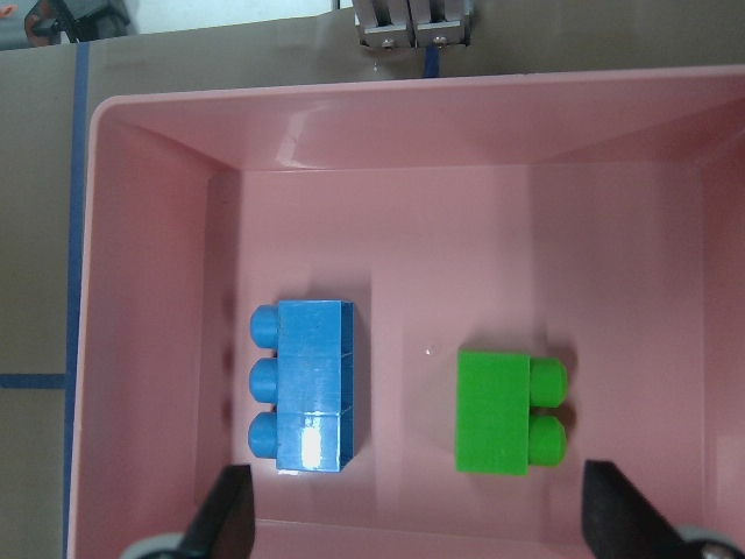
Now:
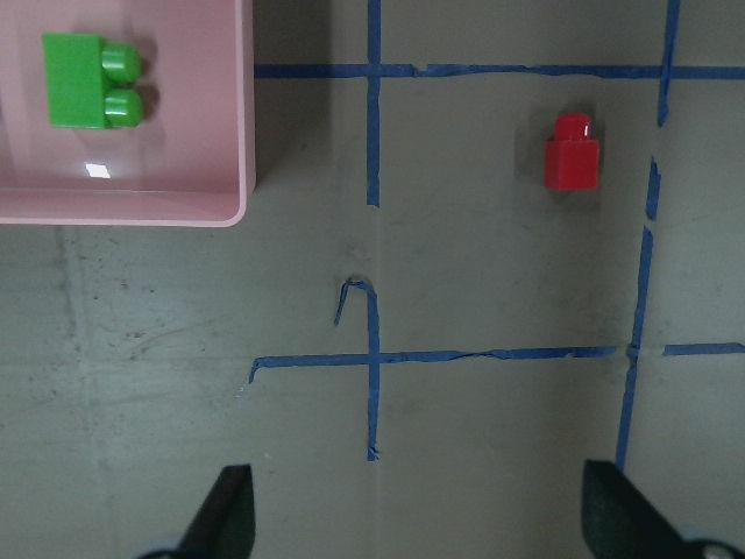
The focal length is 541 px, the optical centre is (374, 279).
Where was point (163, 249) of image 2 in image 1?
out of view
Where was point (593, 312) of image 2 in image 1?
out of view
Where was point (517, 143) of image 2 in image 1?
out of view
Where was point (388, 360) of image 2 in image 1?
out of view
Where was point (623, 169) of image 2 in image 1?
out of view
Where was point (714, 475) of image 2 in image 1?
out of view
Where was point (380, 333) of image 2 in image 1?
out of view
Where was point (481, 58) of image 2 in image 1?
out of view
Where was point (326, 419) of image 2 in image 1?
out of view
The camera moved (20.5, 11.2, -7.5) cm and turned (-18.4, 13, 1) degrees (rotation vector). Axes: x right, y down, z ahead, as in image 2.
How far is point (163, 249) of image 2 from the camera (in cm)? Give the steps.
Match in image 1: out of view, so can't triangulate
Depth ≈ 44.3 cm
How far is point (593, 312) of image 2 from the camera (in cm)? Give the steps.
Match in image 1: out of view, so can't triangulate
Depth ≈ 48.1 cm
